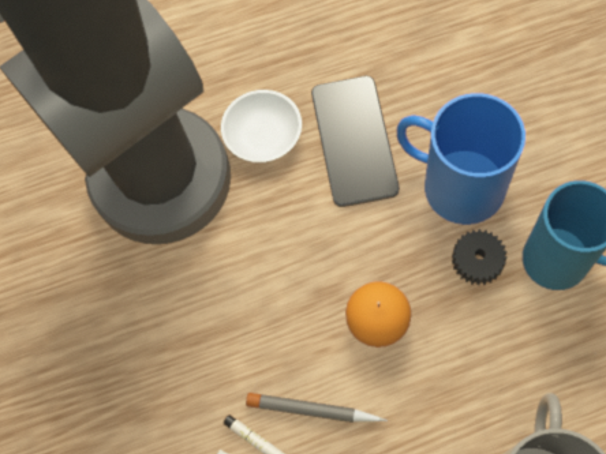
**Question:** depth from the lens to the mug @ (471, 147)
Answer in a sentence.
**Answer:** The mug @ (471, 147) sits 83.6 cm from the camera.

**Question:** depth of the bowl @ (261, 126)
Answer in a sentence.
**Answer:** The bowl @ (261, 126) sits 87.5 cm from the camera.

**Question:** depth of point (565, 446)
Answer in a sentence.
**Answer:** Point (565, 446) sits 67.7 cm from the camera.

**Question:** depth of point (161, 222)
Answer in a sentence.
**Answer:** Point (161, 222) sits 80.9 cm from the camera.

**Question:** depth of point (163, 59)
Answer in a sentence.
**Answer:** Point (163, 59) sits 64.3 cm from the camera.

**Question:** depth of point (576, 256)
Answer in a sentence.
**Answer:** Point (576, 256) sits 69.7 cm from the camera.

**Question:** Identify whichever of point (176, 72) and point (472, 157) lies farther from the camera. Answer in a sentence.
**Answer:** Comparing point (472, 157) and point (176, 72), the more distant object is point (472, 157).

